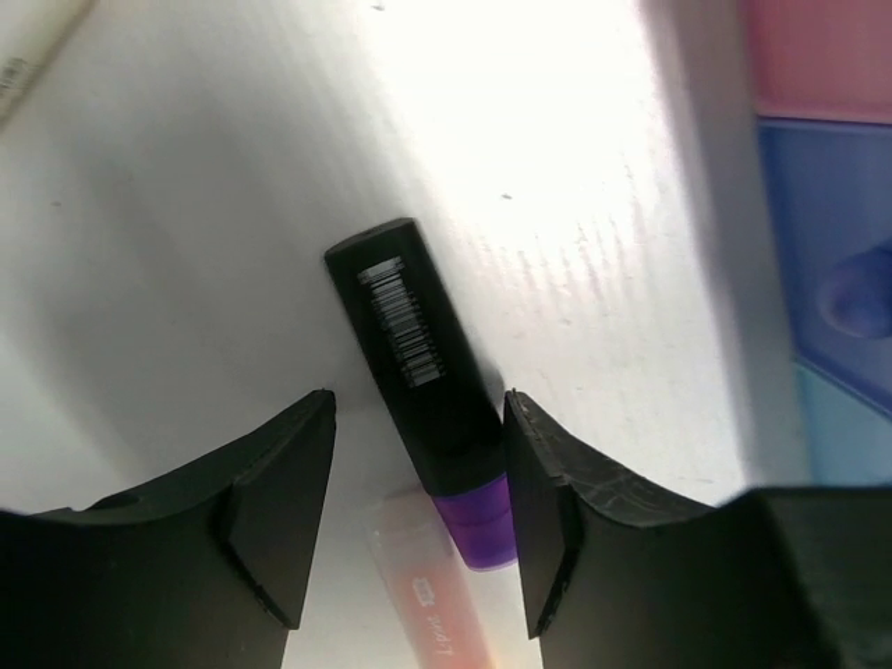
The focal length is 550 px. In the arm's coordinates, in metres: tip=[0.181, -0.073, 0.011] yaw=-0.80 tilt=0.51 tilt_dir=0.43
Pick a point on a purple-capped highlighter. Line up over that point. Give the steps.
Purple-capped highlighter: at (416, 356)
Where the gripper would land: (415, 401)
Offset right in the image ≈ 0.000 m
Offset up in the image ≈ 0.016 m
Image right, in the arm's axes = (cos(yaw), sin(yaw)) = (cos(-0.80), sin(-0.80)) = (0.697, -0.717)
Image up, in the arm's axes = (-sin(yaw), cos(yaw)) = (0.717, 0.697)
Move = offset right × image right + offset up × image up = 0.000 × (0.697, -0.717) + 0.016 × (0.717, 0.697) = (0.011, 0.011) m
Target = tip + move = (0.181, -0.073) + (0.011, 0.011) = (0.192, -0.062) m
Length of the move = √(0.011² + 0.011²) = 0.016 m
Lined up already (within 0.02 m)? 0.016 < 0.02, so yes
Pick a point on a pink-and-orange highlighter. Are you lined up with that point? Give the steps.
Pink-and-orange highlighter: at (425, 606)
Where the gripper would land: (415, 401)
Offset right in the image ≈ 0.003 m
Offset up in the image ≈ -0.085 m
Image right, in the arm's axes = (cos(yaw), sin(yaw)) = (cos(-0.80), sin(-0.80)) = (0.697, -0.717)
Image up, in the arm's axes = (-sin(yaw), cos(yaw)) = (0.717, 0.697)
Move = offset right × image right + offset up × image up = 0.003 × (0.697, -0.717) + (-0.085) × (0.717, 0.697) = (-0.059, -0.061) m
Target = tip + move = (0.181, -0.073) + (-0.059, -0.061) = (0.122, -0.134) m
Length of the move = √((-0.059)² + (-0.061)²) = 0.085 m
Lined up (within 0.02 m)? 0.085 ≥ 0.02, so no
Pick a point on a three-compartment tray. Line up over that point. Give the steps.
Three-compartment tray: at (823, 209)
Where the gripper would land: (415, 401)
Offset right in the image ≈ 0.095 m
Offset up in the image ≈ 0.052 m
Image right, in the arm's axes = (cos(yaw), sin(yaw)) = (cos(-0.80), sin(-0.80)) = (0.697, -0.717)
Image up, in the arm's axes = (-sin(yaw), cos(yaw)) = (0.717, 0.697)
Move = offset right × image right + offset up × image up = 0.095 × (0.697, -0.717) + 0.052 × (0.717, 0.697) = (0.103, -0.032) m
Target = tip + move = (0.181, -0.073) + (0.103, -0.032) = (0.284, -0.105) m
Length of the move = √(0.103² + (-0.032)²) = 0.108 m
Lined up already (within 0.02 m)? 0.108 ≥ 0.02, so no
